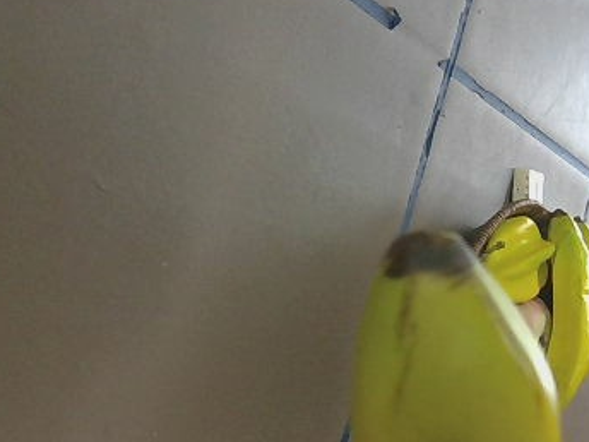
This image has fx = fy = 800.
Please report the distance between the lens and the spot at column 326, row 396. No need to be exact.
~59 centimetres
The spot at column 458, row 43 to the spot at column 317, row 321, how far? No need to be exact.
~25 centimetres
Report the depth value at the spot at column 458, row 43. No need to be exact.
~63 centimetres
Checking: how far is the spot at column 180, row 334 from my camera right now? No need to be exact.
~47 centimetres
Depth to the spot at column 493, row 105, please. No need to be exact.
~70 centimetres
